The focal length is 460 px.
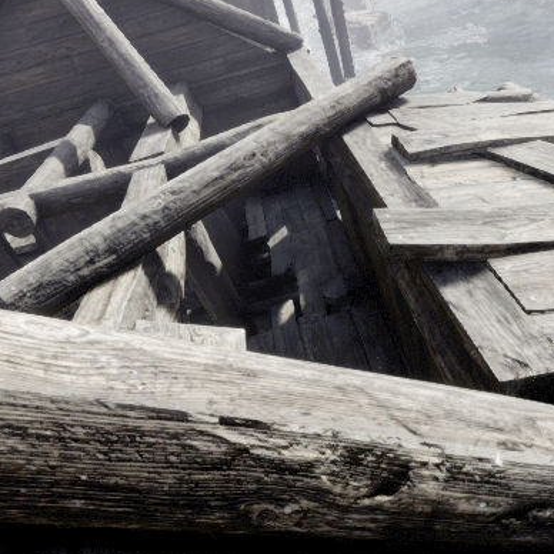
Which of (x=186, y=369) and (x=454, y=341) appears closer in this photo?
(x=186, y=369)

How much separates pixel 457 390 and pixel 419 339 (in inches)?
125

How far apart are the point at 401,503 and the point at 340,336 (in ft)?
18.5

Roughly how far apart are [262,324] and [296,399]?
930cm

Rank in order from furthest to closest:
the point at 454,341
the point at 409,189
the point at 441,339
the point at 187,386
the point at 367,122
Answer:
1. the point at 367,122
2. the point at 409,189
3. the point at 441,339
4. the point at 454,341
5. the point at 187,386

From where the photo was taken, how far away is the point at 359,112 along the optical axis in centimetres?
487

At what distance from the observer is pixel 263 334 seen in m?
7.18

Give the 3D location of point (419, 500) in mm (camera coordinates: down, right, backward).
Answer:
(560, 361, -1197)

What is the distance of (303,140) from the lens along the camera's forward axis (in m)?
4.51

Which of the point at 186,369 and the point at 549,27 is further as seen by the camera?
the point at 549,27

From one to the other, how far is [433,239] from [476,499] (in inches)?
69.2

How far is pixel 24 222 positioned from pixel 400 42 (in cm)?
2864

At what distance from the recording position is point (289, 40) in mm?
8757

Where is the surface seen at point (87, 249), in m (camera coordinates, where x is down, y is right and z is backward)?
(-0.23, -1.49, -3.62)

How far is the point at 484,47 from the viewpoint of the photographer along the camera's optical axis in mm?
22774

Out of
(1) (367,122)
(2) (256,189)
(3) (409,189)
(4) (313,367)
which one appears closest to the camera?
(4) (313,367)

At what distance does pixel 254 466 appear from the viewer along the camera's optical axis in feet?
3.50

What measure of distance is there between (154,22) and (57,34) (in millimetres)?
1877

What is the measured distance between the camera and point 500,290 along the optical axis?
256cm

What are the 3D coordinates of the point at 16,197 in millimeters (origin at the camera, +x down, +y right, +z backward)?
(-1004, -3242, -5694)

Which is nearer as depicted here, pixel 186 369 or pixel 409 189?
pixel 186 369

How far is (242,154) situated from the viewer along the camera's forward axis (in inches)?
166

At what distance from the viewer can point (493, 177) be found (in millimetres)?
3635
